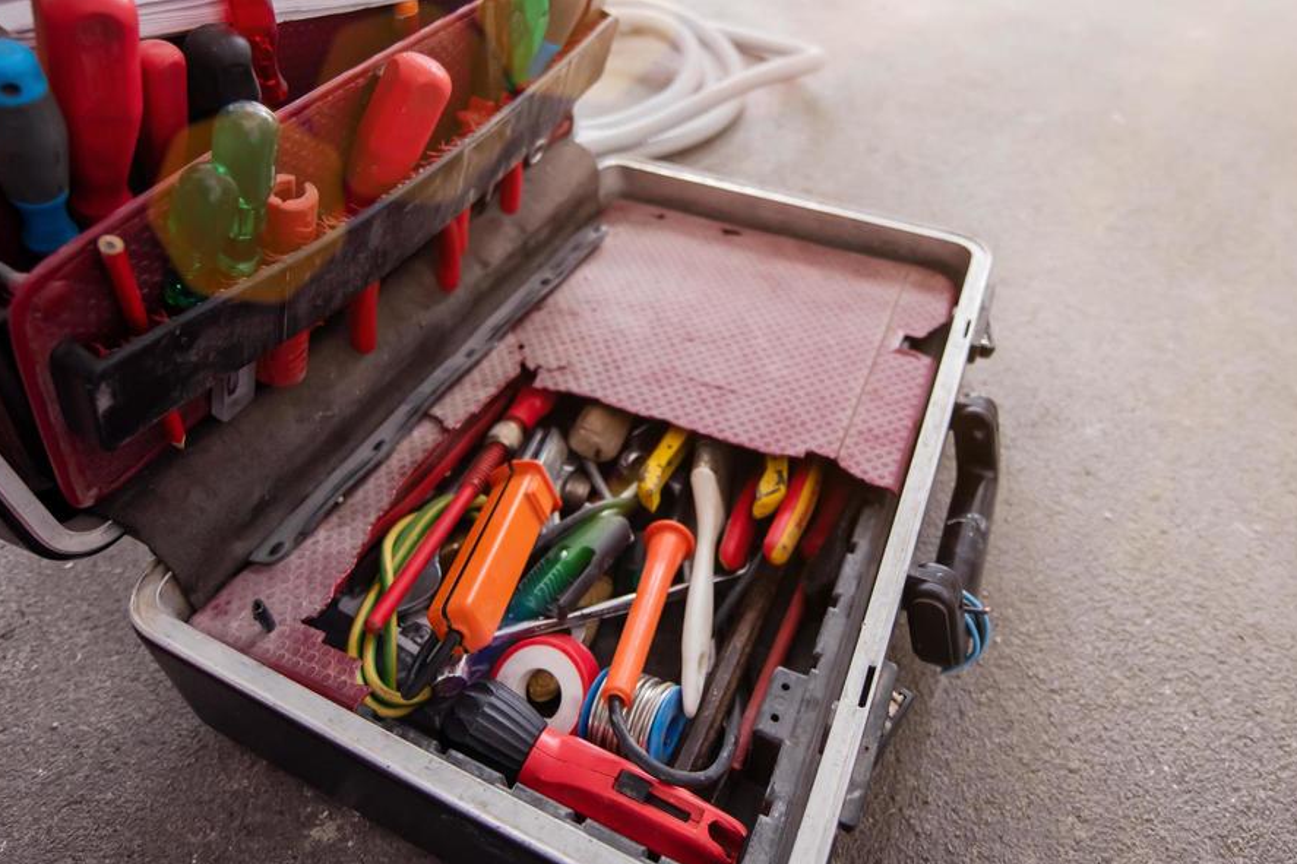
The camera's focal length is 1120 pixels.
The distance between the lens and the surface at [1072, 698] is 0.704 meters.
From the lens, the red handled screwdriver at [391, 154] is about 0.574 meters away.
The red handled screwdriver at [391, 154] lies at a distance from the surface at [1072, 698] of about 0.526 meters.
